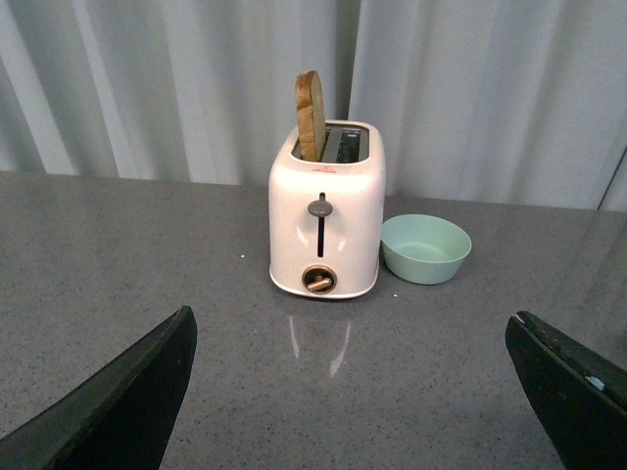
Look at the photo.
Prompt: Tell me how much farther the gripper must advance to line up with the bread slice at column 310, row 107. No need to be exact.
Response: Estimated 35 cm.

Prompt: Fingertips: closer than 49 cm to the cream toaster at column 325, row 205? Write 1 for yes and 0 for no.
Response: 1

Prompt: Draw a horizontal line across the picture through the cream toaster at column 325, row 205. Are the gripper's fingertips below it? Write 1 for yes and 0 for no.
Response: 1.

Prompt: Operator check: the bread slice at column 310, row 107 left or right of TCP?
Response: It's left for the bread slice at column 310, row 107.

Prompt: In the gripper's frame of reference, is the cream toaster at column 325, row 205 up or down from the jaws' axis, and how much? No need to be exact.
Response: Move the gripper 9 cm down.

